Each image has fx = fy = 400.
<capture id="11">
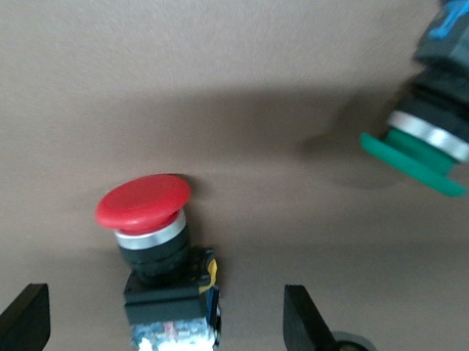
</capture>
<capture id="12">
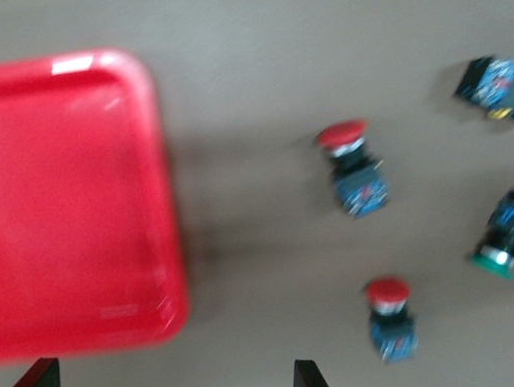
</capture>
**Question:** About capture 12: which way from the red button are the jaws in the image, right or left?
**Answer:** left

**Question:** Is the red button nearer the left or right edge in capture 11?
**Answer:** left

